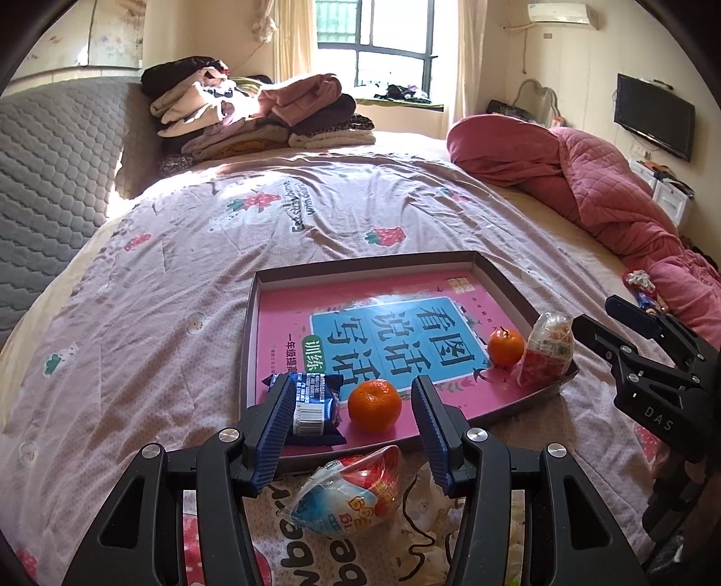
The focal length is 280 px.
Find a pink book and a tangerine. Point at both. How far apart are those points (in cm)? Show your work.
Pink book: at (406, 325), depth ≈ 29.2 cm
Tangerine: at (374, 404), depth ≈ 18.9 cm
Offset in the image plane ≈ 6.4 cm
Depth offset = 29.2 - 18.9 = 10.3 cm
Straight-line distance = √(offset in the image plane² + depth offset²) = √(6.4² + 10.3²) = 12.1 cm
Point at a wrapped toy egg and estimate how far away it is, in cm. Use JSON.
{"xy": [548, 350], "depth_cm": 20.0}
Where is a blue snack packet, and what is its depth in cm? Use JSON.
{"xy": [311, 401], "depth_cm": 19.7}
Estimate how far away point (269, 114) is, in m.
0.959
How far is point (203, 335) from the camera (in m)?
0.270
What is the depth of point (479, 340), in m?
0.277
